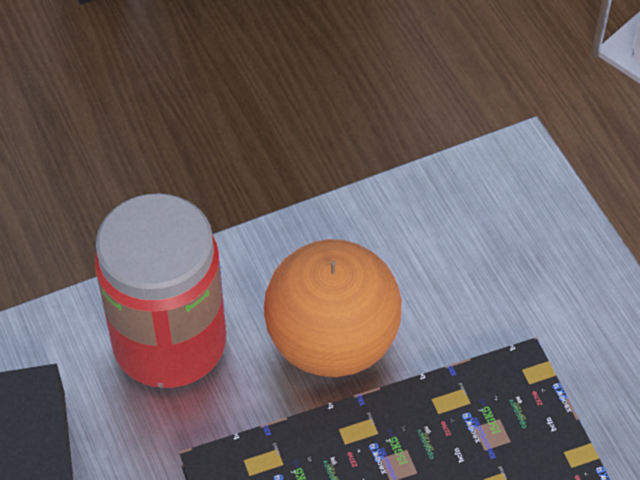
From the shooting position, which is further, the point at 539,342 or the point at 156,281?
the point at 539,342

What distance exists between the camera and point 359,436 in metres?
0.870

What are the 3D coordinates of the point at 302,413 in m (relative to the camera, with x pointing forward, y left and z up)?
(0.878, 0.010, -0.098)

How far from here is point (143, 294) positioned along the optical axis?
825 mm

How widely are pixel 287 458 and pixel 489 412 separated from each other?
11.7cm

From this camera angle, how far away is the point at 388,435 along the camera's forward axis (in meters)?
0.870

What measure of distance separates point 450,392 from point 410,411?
2.6cm

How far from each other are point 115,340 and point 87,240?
1.188 meters

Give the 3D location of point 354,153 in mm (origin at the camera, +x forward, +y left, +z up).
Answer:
(2137, -47, 119)

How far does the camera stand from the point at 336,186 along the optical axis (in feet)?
6.905

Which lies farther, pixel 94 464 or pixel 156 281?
pixel 94 464

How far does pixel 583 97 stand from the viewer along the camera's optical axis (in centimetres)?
219.4

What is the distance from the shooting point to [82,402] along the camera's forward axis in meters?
0.902

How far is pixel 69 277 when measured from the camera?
2.020 m

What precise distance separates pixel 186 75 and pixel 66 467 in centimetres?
142.2

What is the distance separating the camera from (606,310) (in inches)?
36.93

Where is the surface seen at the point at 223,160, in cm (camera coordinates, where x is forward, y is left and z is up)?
(213.0, 13.2, 10.9)

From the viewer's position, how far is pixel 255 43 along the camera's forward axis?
2.252 meters

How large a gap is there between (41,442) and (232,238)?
19.0 centimetres

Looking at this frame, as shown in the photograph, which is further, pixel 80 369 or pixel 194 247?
pixel 80 369

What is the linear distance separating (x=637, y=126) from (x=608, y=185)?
115mm
